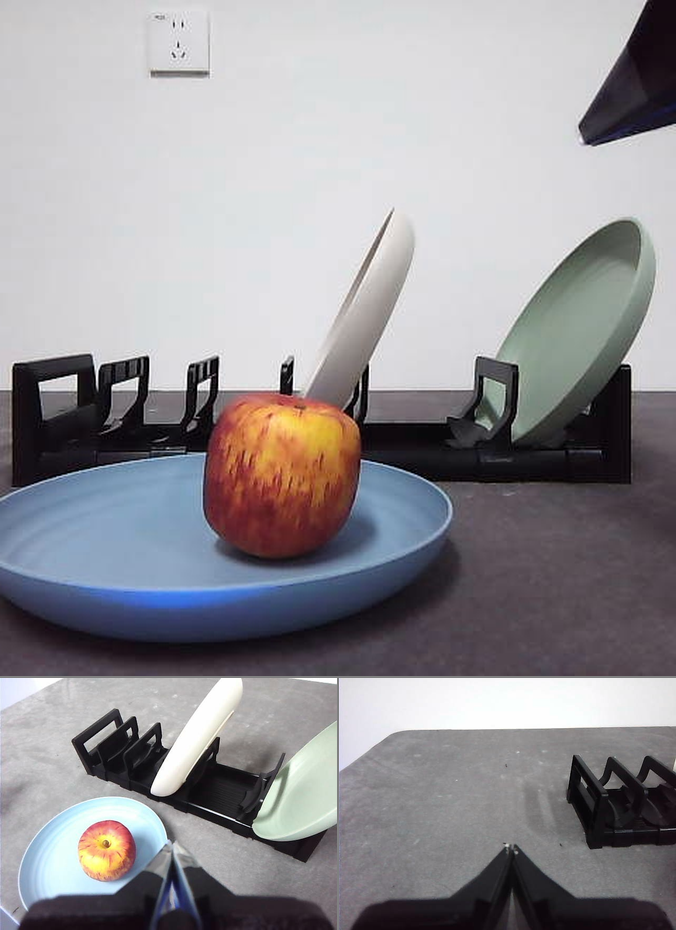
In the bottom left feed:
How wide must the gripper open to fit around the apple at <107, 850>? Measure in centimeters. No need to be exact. 7 centimeters
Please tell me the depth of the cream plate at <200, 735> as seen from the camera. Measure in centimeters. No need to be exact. 25 centimeters
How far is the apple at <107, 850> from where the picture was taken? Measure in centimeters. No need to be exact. 27 centimeters
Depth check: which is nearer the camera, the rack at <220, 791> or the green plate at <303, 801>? the green plate
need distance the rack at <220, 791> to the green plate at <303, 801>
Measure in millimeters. 127 millimeters
